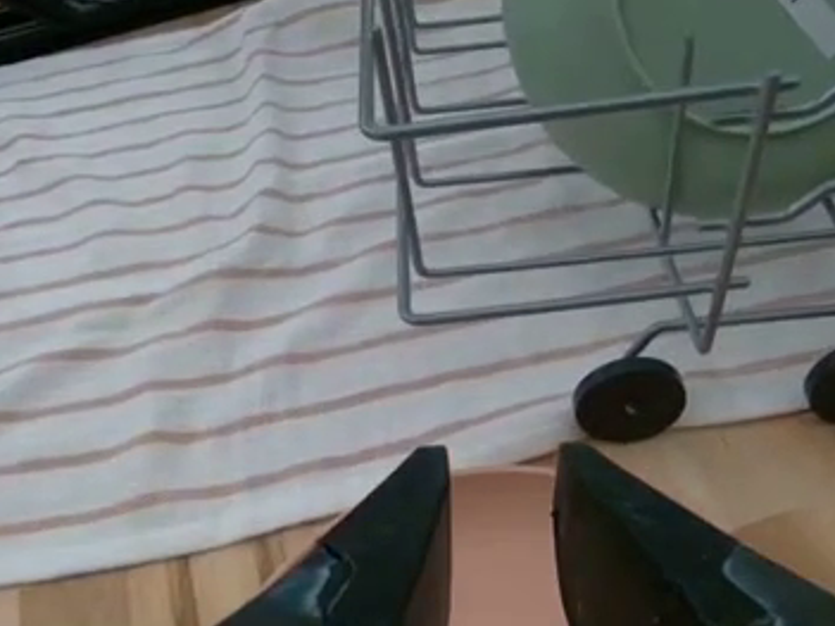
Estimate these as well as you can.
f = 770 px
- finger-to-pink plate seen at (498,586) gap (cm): 19.8
